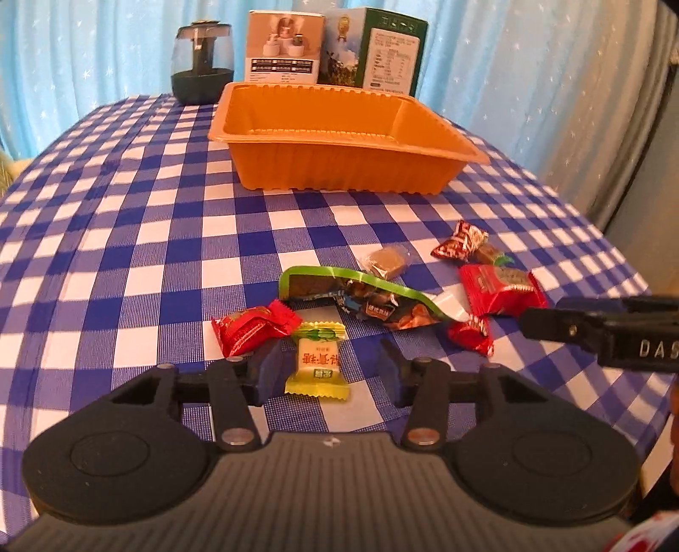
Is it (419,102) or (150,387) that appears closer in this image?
(150,387)

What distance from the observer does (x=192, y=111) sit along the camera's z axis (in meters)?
0.47

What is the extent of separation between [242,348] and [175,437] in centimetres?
10.0

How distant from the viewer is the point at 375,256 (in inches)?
9.06

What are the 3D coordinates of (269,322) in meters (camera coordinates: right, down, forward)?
(-0.032, 0.028, 0.160)

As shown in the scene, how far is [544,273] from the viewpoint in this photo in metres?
0.26

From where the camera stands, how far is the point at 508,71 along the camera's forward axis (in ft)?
2.31

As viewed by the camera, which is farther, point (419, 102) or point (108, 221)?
point (419, 102)

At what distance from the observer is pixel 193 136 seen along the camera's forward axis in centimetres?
37.2

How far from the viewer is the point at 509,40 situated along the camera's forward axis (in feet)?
2.08

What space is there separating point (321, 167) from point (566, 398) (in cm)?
27.8

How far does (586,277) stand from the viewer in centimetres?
27.1

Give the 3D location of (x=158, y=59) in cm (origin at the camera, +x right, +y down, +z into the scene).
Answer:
(-49.0, -59.5, 65.3)

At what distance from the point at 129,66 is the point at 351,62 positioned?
71.1cm

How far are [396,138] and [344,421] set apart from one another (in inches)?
16.05

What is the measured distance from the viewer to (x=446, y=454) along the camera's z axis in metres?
0.05

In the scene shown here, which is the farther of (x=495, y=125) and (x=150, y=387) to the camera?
(x=495, y=125)

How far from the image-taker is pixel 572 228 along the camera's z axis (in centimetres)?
35.2

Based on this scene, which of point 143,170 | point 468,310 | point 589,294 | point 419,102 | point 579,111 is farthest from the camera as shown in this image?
point 579,111

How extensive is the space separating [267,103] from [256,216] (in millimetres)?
216

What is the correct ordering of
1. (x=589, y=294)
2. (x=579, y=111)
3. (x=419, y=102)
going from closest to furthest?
(x=589, y=294)
(x=419, y=102)
(x=579, y=111)

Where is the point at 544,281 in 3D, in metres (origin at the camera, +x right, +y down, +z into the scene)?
(0.204, 0.012, 0.255)

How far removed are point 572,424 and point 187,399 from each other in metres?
0.10
